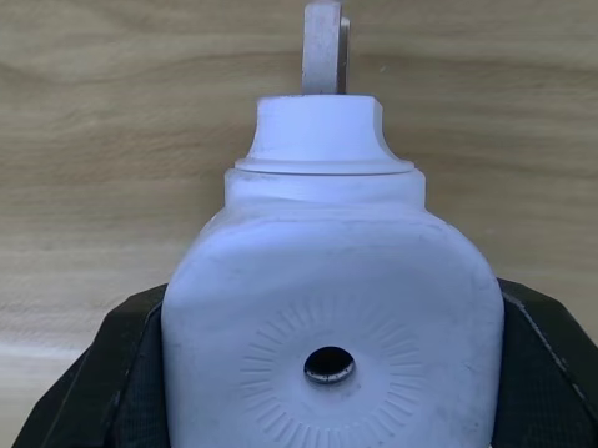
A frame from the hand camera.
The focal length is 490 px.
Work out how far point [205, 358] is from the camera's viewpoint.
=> 7.6 centimetres
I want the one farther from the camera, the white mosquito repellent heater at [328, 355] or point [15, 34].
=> point [15, 34]
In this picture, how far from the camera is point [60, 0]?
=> 11.9 centimetres
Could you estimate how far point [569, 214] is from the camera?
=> 13.0 centimetres
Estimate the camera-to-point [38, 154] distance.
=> 12.7 centimetres
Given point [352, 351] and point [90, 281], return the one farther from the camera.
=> point [90, 281]
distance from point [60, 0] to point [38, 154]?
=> 3.9 centimetres
